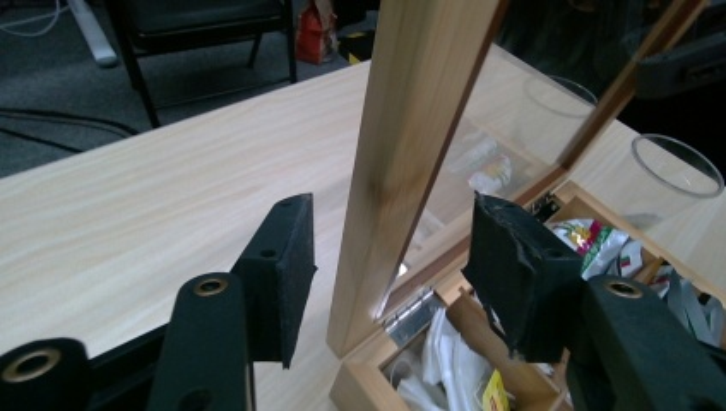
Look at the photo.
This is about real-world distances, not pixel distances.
The point at <149, 41> lies at a distance from the point at <178, 103> of about 0.41 m.
From where the picture was taken, the point at <250, 67> is about 1.45 m away.
Measured point to point, the point at <250, 67> and the point at <67, 269> are 1.35 m apart.
The point at <67, 269> appears at a camera distance of 0.26 m.
The scene depth at the point at <206, 71> is 1.40 m.
The z-distance from the camera to the point at <161, 86> is 1.31 m.
Looking at the point at <149, 41> and the point at <482, 394>, the one further back is the point at <149, 41>.
By my estimate, the point at <178, 103> is 1.25 m from the camera.
